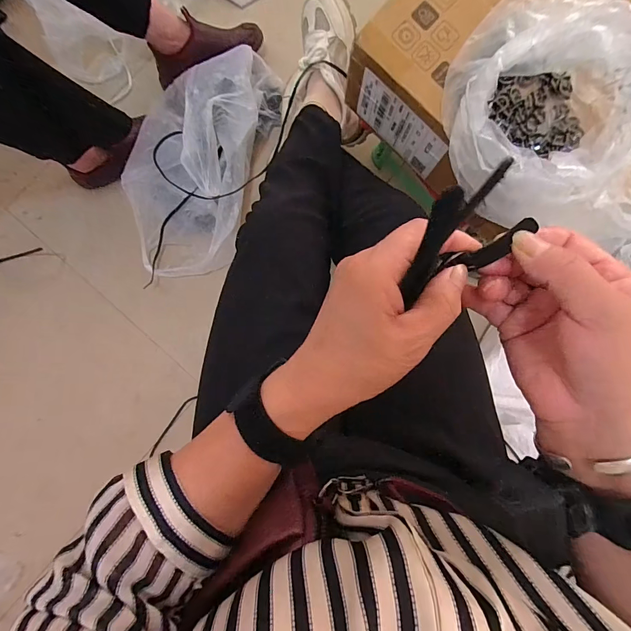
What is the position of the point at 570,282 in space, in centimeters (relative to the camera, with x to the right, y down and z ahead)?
(12.9, -1.7, 17.5)

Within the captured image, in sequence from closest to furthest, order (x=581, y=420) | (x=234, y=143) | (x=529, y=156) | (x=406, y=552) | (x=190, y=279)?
1. (x=406, y=552)
2. (x=581, y=420)
3. (x=529, y=156)
4. (x=234, y=143)
5. (x=190, y=279)

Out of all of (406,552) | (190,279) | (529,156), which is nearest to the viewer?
(406,552)

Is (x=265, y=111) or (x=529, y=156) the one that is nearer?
(x=529, y=156)

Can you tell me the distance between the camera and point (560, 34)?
322mm

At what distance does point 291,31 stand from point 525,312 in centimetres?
84.4

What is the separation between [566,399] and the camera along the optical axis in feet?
0.621

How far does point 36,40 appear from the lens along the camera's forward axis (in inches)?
31.90

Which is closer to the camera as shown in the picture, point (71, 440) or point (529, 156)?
point (529, 156)

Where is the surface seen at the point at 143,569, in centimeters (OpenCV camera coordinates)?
(-9.6, 14.1, 19.3)

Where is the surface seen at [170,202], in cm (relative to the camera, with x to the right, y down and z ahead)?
(-28.3, -22.2, 68.1)

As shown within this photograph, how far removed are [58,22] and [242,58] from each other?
0.430 metres

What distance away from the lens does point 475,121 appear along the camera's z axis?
35.9 cm

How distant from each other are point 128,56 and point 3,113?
329 mm

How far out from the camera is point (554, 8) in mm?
369

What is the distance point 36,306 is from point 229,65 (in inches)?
24.83

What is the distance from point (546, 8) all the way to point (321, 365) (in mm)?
467

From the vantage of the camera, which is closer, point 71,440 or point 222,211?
point 222,211

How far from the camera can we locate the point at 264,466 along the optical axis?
204mm

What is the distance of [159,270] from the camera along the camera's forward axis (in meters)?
0.741

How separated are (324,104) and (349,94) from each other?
9.5 cm

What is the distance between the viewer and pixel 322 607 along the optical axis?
0.148 m

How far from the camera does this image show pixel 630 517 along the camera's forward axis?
183mm
